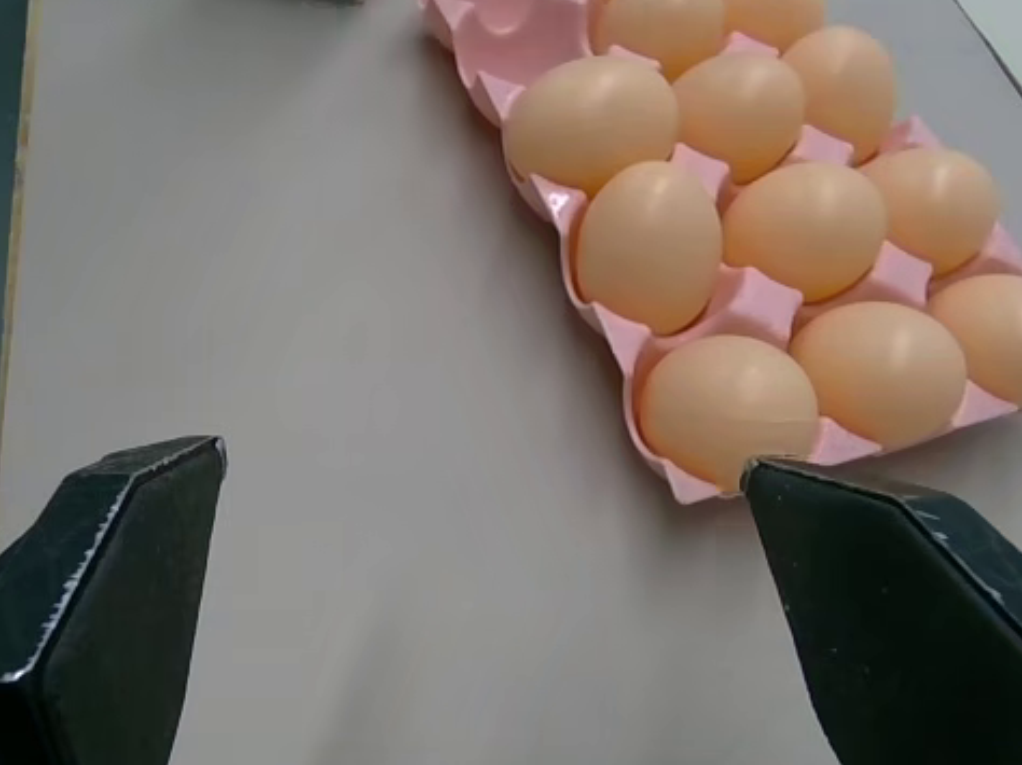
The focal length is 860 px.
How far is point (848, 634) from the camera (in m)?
0.082
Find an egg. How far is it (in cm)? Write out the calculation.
Location: (725, 401)
Edge pixels: (647, 446), (803, 372)
Apparent size = √((803 - 647)² + (446 - 372)²) = 173 px
Real size ≈ 4.1 cm
Depth = focal length · real size / apparent size = 860 · 4.1 / 173 = 20.4 cm
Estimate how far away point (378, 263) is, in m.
0.260
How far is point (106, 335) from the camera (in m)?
0.240
